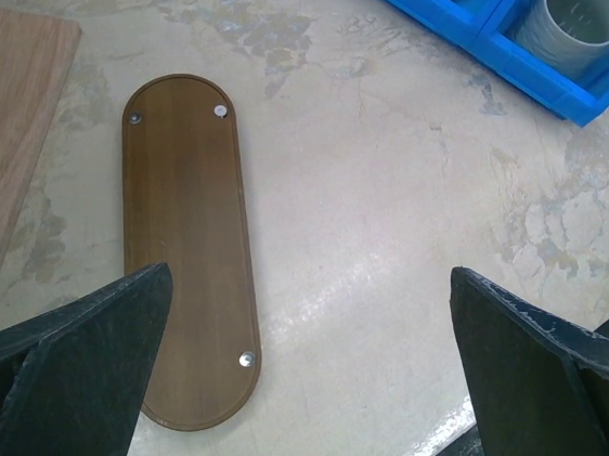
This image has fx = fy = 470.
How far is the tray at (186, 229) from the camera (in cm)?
40.8
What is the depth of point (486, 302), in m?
0.11
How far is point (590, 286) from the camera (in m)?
0.47
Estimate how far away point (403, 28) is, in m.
0.55
